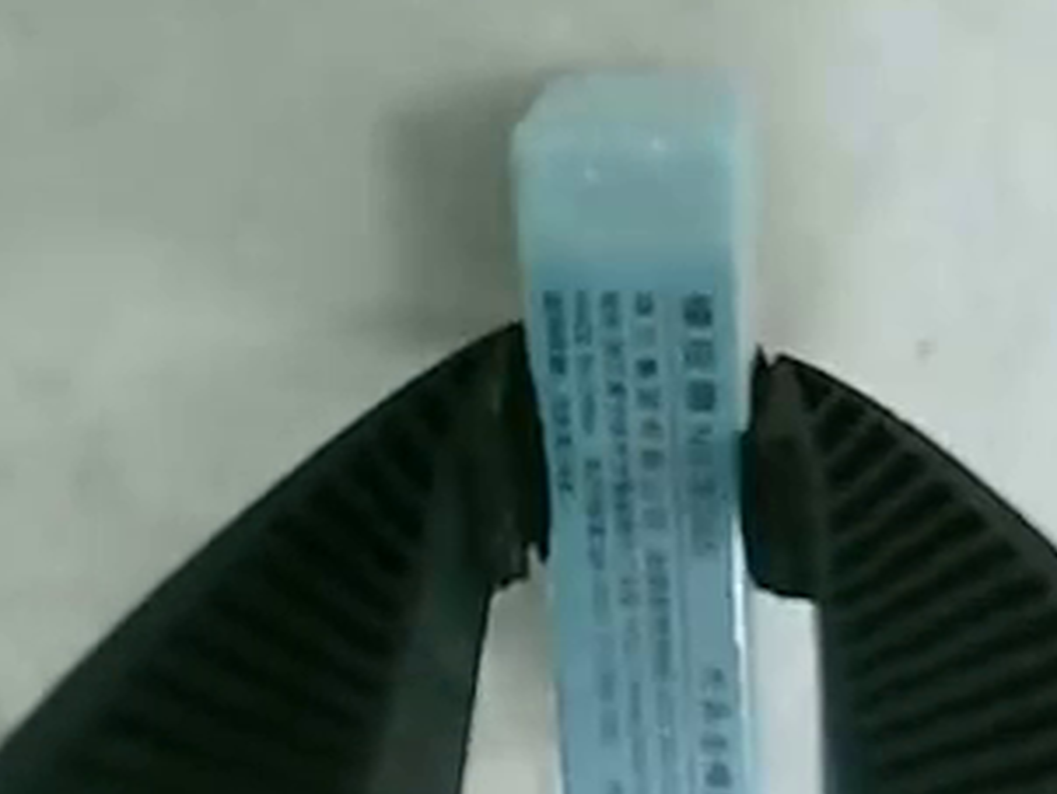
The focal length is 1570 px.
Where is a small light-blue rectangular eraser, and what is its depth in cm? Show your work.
Position in the image: (628, 246)
Edges: (546, 466), (735, 461)
Apparent size = √((735 - 546)² + (466 - 461)²) = 189 px
True size ≈ 1.5 cm
Depth = focal length · true size / apparent size = 1570 · 1.5 / 189 = 12.5 cm
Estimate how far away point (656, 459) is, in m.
0.121
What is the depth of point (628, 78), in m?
0.123
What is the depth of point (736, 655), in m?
0.126
